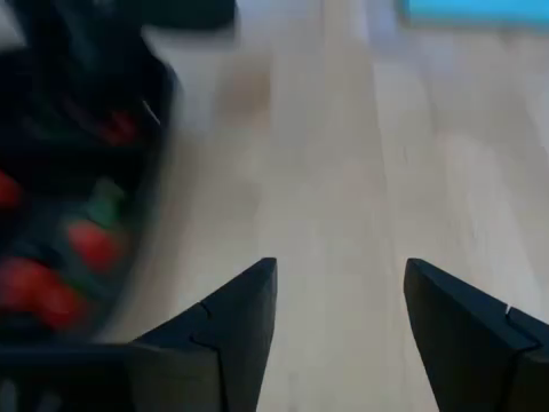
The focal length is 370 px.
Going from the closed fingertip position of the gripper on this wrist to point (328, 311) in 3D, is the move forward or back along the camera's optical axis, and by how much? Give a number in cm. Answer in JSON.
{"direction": "forward", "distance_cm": 10.9}

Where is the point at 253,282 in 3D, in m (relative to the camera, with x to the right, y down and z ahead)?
(-0.005, 0.017, 0.085)

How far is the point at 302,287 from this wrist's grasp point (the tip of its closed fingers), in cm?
12.0

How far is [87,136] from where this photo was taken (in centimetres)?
25.3

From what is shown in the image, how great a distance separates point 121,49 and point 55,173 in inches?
3.65

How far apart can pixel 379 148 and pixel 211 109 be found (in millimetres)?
134

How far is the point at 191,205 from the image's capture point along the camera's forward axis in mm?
253

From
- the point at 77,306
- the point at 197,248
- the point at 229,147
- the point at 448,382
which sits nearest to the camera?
the point at 448,382

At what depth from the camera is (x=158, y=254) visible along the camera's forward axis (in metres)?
0.235

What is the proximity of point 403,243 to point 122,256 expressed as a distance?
0.562ft

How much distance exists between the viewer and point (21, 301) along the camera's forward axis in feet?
0.678

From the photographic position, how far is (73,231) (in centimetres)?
21.5

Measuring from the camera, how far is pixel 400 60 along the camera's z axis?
33.0 centimetres

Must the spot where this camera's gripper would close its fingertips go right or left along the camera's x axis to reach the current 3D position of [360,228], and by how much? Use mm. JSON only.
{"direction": "right", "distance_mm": 37}

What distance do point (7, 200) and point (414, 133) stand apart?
28.8 centimetres

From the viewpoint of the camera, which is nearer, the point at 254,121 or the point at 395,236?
the point at 395,236

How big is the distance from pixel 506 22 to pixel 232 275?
0.380 meters

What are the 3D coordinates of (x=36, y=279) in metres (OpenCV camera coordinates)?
(-0.128, 0.040, 0.210)

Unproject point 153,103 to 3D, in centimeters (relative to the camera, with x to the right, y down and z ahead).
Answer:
(-8.1, -7.0, 26.0)

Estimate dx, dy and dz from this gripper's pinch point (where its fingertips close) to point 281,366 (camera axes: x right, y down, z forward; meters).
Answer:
(-0.016, 0.068, 0.094)

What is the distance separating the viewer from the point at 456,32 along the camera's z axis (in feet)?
1.157

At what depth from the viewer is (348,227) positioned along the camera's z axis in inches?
9.62

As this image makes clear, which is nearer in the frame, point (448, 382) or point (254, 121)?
point (448, 382)

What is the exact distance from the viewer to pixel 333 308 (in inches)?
8.56

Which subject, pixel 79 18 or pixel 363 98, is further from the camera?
pixel 363 98

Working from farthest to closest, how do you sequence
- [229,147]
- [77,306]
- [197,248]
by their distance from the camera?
1. [229,147]
2. [197,248]
3. [77,306]

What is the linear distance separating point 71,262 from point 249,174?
121 millimetres
